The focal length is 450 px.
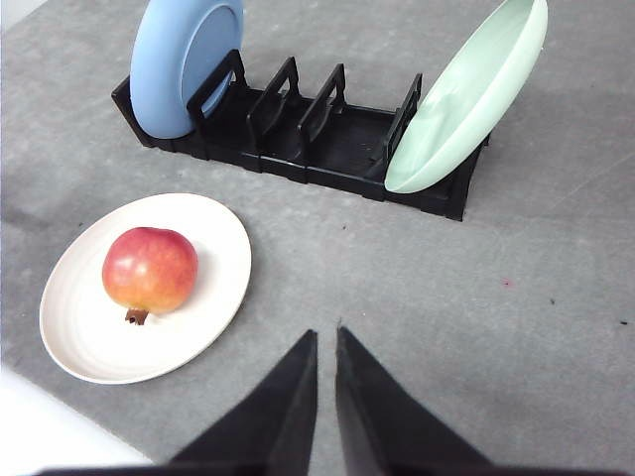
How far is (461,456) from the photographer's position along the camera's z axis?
0.224 feet

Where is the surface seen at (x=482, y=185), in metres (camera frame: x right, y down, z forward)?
(0.157, -0.051, 0.452)

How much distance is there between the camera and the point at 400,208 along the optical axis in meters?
0.452

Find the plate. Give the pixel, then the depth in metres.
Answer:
(213, 258), 0.445 metres

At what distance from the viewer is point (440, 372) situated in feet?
1.166

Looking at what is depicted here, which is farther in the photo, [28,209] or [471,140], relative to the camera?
[28,209]

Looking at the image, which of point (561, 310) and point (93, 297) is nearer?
point (561, 310)

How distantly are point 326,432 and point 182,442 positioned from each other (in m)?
0.115

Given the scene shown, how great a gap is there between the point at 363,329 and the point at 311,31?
469 mm

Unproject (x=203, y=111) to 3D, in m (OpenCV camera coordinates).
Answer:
(-0.137, -0.141, 0.505)

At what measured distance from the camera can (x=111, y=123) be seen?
0.599 metres

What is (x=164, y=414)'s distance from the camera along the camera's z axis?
1.207ft

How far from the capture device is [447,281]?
1.308 ft

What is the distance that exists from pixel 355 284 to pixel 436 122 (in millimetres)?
187

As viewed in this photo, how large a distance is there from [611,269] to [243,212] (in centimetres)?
34.9

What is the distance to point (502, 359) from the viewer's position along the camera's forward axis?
0.354 meters

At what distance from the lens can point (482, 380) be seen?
1.139ft

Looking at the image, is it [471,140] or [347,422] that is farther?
[471,140]
